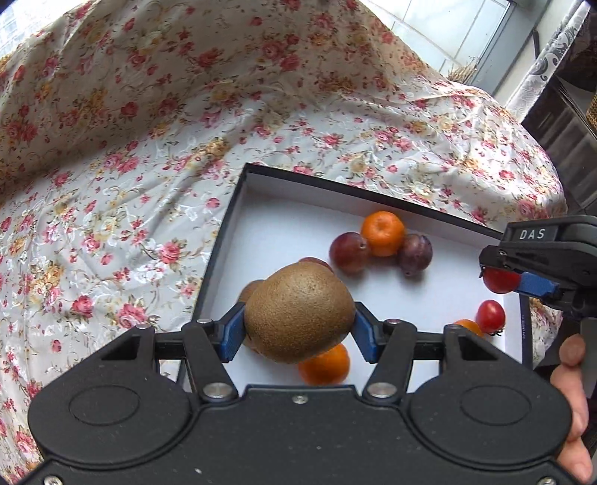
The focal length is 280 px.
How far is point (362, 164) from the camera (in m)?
0.321
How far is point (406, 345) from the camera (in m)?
0.081
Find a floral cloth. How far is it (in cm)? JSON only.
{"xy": [130, 168], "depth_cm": 27.5}
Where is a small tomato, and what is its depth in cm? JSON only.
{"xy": [491, 317], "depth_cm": 22.6}
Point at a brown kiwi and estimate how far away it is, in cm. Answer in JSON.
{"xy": [298, 310], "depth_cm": 12.1}
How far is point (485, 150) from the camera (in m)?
0.356
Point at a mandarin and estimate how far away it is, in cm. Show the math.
Position in the image: (383, 232)
Edges: (373, 212), (395, 254)
Size in pixels = sqrt((395 - 373)^2 + (254 - 212)^2) = 47 px
Physical size ≈ 4.3 cm
Distance = focal length * physical size / size in pixels = 280 * 4.3 / 47 = 25.6 cm
